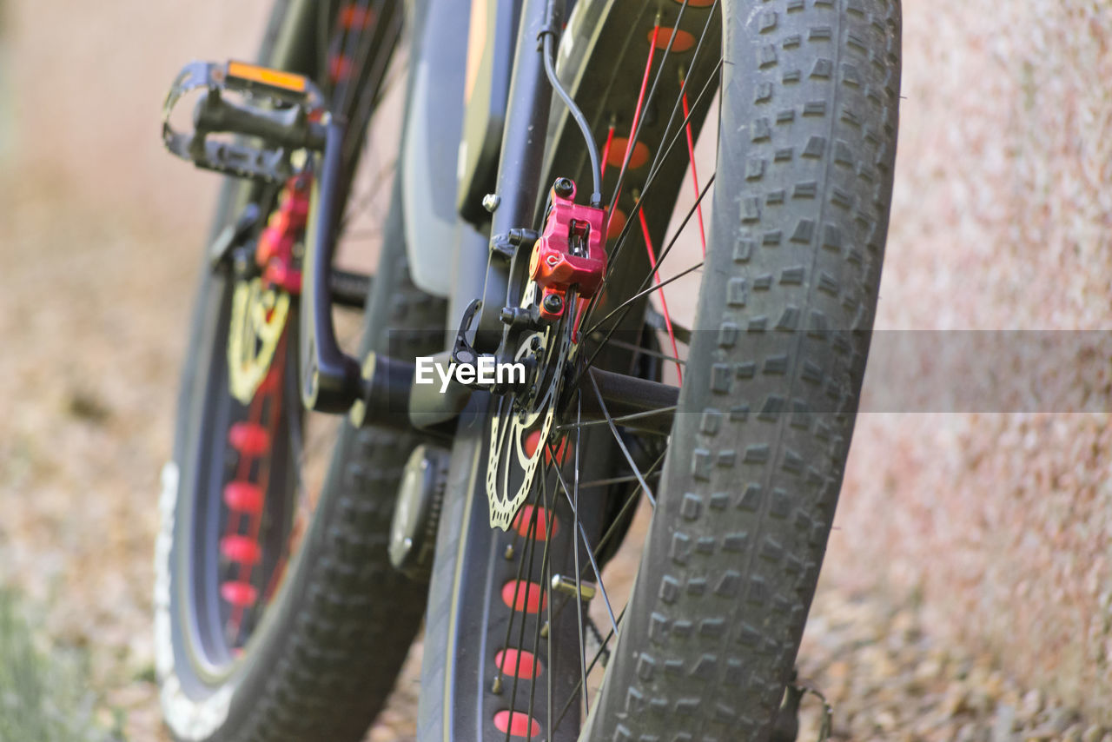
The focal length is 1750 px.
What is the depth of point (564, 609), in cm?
111.4
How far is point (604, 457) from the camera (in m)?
1.13
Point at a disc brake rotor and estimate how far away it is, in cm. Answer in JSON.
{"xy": [526, 420], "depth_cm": 103.1}
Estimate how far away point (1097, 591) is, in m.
1.31
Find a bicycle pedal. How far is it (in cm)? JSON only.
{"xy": [251, 117], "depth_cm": 137.7}
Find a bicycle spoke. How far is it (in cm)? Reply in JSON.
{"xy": [576, 548], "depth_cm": 102.5}
